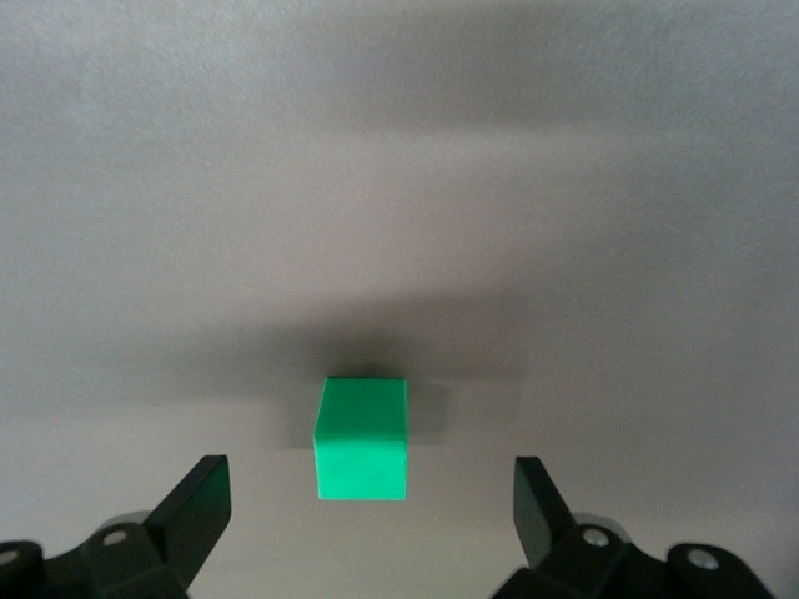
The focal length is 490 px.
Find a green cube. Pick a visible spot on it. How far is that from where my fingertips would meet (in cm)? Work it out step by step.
Where the fingertips would meet: at (372, 487), depth ≈ 16.4 cm
Green cube: at (361, 438), depth ≈ 17.2 cm
Ahead = object depth − fingertip depth = 17.2 − 16.4 = 0.8 cm
Right of the fingertips ≈ -0.5 cm
Down from the fingertips ≈ -1.5 cm
Total distance = √(ahead² + right² + down²) = √(0.8² + (-0.5)² + (-1.5)²) = 1.8 cm
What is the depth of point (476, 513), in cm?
24.1
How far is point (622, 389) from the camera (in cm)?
20.4
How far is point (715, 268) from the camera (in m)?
0.177
